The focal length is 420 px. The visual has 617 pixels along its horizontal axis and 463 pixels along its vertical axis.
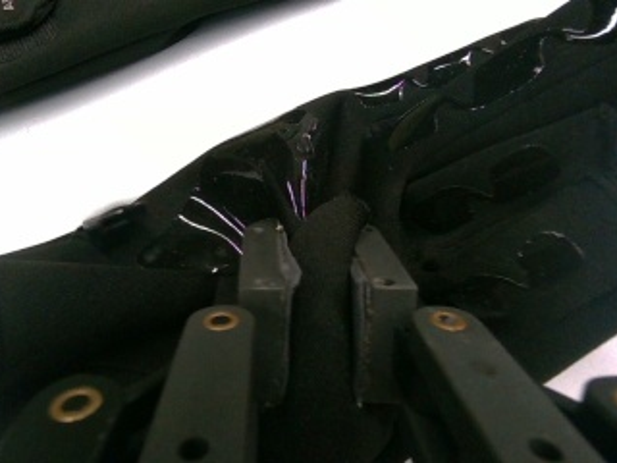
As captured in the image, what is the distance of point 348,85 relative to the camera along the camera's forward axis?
0.152 m

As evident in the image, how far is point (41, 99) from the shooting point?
0.486ft

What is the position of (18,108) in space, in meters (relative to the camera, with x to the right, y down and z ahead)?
(-0.108, -0.046, 0.146)

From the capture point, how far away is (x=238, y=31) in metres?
0.166

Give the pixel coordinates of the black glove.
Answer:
(442, 222)

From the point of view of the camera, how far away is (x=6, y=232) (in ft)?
0.401

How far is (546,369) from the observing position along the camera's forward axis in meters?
0.088

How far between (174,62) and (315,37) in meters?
0.056

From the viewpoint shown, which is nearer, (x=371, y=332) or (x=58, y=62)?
(x=371, y=332)

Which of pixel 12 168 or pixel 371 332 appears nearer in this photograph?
pixel 371 332

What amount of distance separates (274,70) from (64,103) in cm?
7.9

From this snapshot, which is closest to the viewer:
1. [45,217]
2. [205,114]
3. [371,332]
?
[371,332]

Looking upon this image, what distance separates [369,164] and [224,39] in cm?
9.0

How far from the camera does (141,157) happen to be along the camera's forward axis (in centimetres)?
13.6

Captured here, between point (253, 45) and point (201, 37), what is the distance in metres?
0.022

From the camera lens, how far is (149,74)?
0.507 feet

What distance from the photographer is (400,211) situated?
0.339 ft

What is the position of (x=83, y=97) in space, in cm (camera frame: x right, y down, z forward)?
(-8.4, -5.0, 14.9)
